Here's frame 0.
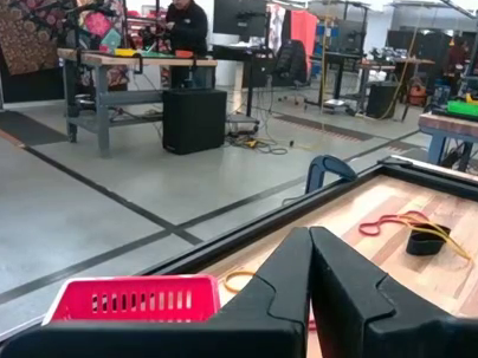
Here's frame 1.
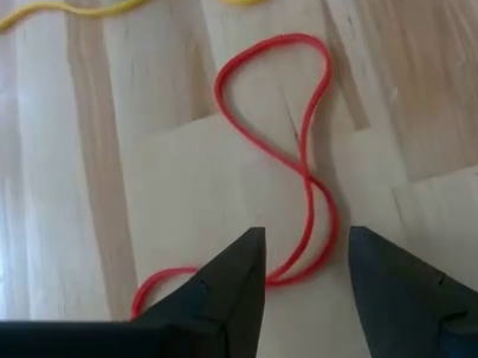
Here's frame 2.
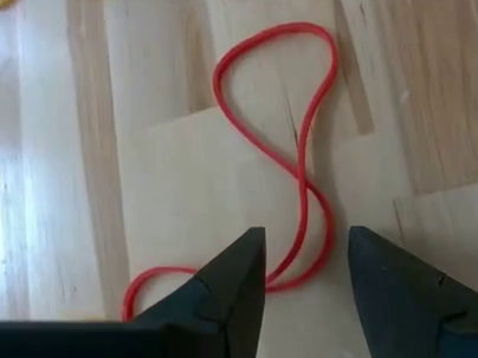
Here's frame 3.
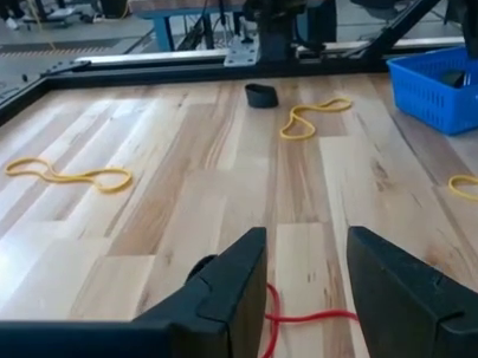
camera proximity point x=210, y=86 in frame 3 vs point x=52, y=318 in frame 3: Point x=52, y=318 in frame 3.
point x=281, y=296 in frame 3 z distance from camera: 0.8 ft.
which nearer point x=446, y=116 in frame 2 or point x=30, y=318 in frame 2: Point x=446, y=116 in frame 2.
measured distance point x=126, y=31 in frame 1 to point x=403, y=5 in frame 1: 0.4 ft.
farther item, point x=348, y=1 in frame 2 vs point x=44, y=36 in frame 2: Point x=44, y=36 in frame 2.
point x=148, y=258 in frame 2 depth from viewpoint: 0.4 ft.
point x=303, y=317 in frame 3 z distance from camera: 0.7 ft.
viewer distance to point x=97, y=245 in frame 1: 0.5 ft.
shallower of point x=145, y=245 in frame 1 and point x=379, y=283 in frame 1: Point x=379, y=283 in frame 1.
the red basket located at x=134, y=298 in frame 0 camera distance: 1.0 ft.
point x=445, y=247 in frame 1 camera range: 0.3 ft.
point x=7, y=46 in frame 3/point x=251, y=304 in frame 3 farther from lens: Point x=7, y=46 in frame 3.
